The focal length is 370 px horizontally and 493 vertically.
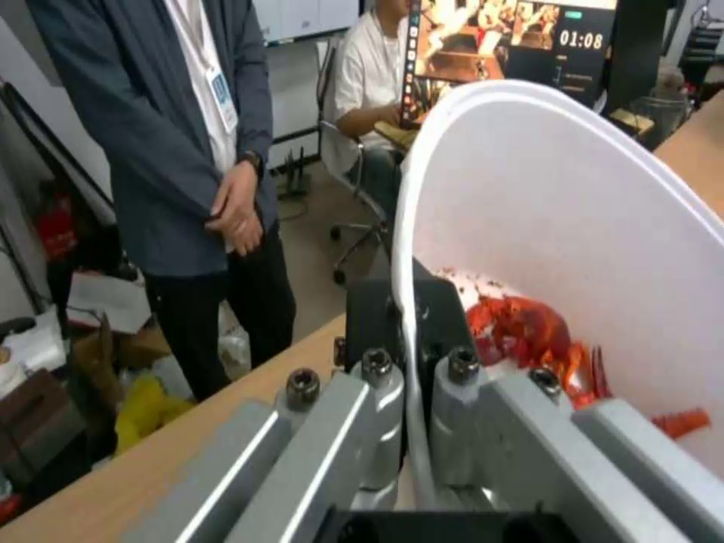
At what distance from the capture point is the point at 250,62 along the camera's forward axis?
92.0 centimetres

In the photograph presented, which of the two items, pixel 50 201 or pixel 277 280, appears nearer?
pixel 277 280

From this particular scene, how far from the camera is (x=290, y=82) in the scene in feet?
9.048

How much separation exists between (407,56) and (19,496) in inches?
52.16

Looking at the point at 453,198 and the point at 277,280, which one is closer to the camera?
the point at 453,198

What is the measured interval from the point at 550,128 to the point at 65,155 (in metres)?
2.536

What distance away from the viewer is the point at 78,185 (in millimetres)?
2150

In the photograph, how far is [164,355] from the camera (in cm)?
160.4

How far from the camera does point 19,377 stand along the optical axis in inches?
33.52

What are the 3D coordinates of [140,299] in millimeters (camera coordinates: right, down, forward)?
(-973, 80, 1611)

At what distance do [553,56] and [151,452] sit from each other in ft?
4.350

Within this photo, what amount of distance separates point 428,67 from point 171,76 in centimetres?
80.5

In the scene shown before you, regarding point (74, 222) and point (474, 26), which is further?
point (74, 222)

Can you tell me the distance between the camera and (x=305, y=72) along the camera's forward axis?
9.195 feet

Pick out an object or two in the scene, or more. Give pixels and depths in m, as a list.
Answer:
- white bowl (573, 225): 0.221 m

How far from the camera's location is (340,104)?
5.918 feet

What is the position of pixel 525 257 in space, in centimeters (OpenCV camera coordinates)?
(10.2, -0.8, 23.0)

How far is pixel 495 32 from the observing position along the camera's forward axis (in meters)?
1.160
